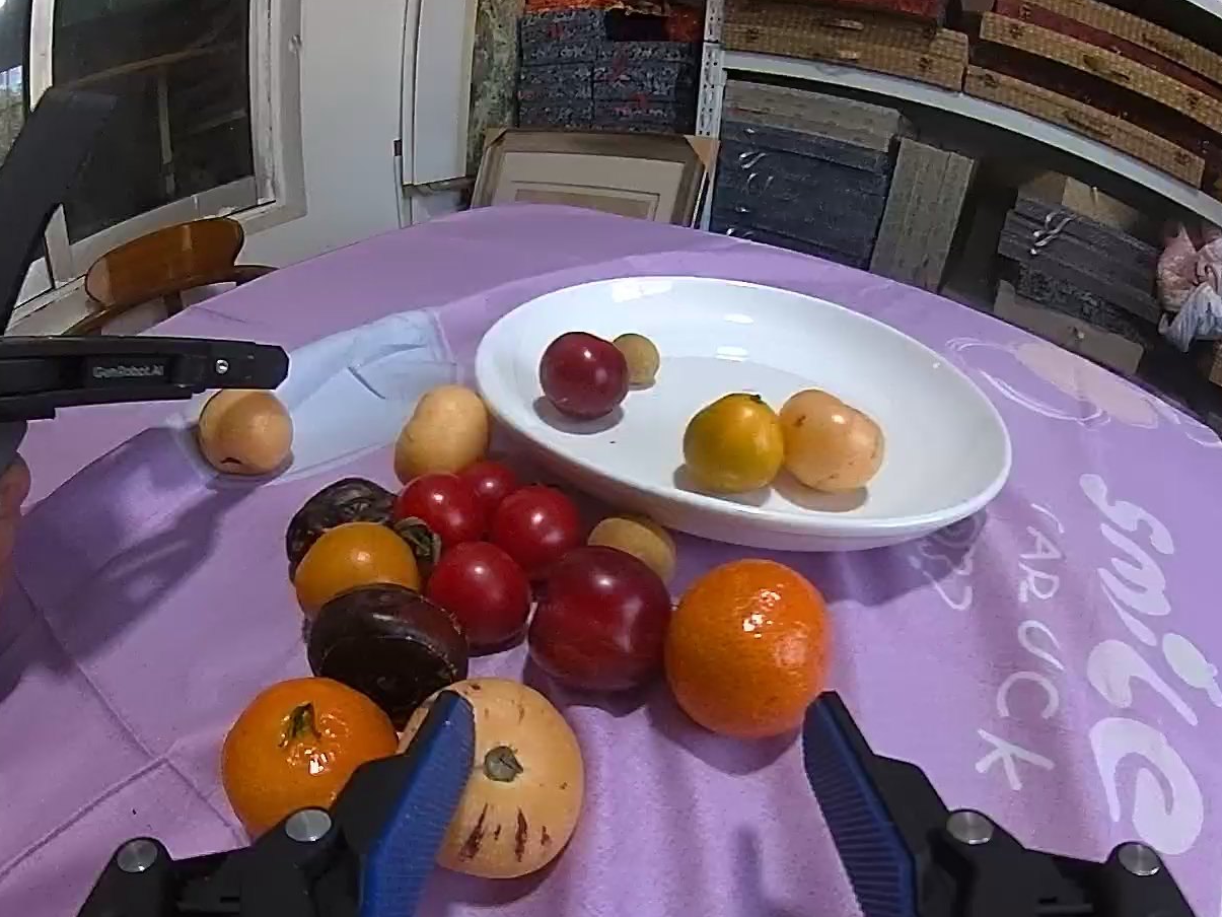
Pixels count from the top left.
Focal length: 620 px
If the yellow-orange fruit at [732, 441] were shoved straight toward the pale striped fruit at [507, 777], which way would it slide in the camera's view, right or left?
Left.
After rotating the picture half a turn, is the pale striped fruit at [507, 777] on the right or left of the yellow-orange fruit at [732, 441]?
Right.
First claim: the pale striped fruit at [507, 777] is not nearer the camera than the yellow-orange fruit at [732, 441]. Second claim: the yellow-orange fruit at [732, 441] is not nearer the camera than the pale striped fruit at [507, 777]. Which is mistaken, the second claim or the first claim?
The first claim.
